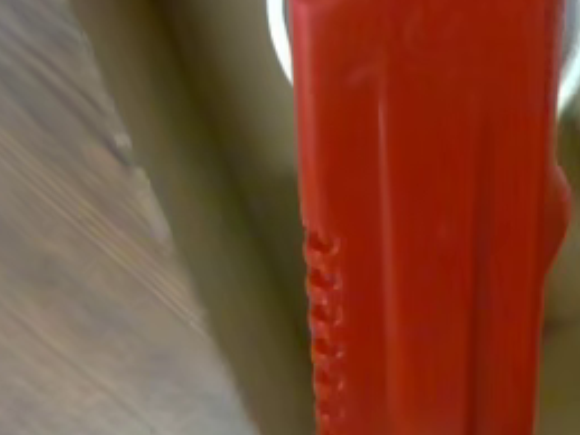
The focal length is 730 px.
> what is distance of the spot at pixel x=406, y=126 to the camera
2.5 in
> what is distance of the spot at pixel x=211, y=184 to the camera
10.3 in
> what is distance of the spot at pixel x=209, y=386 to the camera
11.9 in
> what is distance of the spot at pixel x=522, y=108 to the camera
2.5 in
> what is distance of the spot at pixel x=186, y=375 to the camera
11.9 in
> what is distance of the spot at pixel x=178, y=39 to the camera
10.8 in
